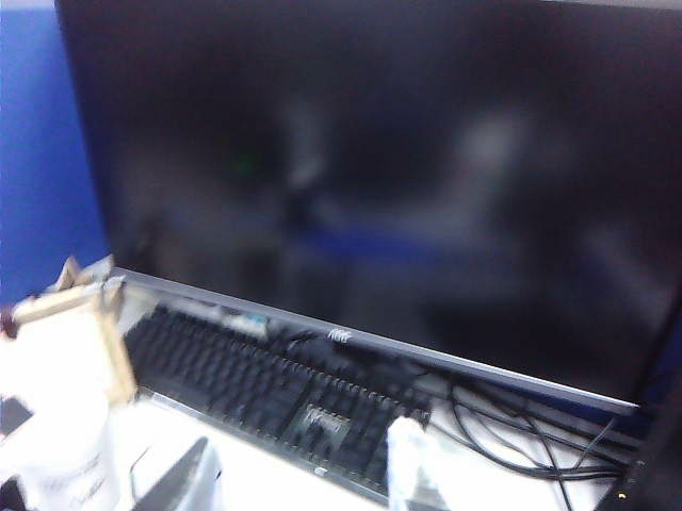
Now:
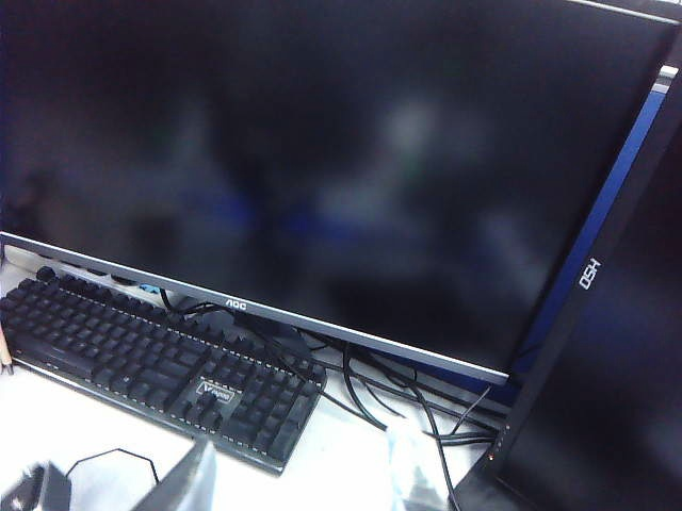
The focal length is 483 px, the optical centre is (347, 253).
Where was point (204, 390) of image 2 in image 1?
[313, 417]
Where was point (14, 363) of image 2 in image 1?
[140, 391]
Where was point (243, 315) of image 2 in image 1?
[345, 345]
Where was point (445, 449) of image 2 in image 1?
[567, 485]
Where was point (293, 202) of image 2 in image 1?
[389, 229]
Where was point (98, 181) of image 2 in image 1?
[207, 221]
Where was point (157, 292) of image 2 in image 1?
[262, 321]
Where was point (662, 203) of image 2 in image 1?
out of view
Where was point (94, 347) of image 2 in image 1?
[209, 377]
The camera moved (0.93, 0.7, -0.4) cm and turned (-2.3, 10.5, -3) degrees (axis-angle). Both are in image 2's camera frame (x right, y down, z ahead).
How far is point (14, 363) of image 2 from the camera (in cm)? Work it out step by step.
In image 1: (140, 391)
Lens distortion: small
With the camera's turn undone = (140, 391) rotated by (2.3, -10.5, 3) degrees = (21, 369)
Disparity in x = 21 - 14 = 7 px, too small to triangulate
Estimated depth ≈ 58.8 cm
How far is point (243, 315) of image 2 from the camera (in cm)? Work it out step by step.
In image 1: (345, 345)
Lens distortion: small
With the camera's turn undone = (345, 345) rotated by (2.3, -10.5, 3) degrees = (251, 324)
Disparity in y = 324 - 315 = 9 px, too small to triangulate
Estimated depth ≈ 67.7 cm
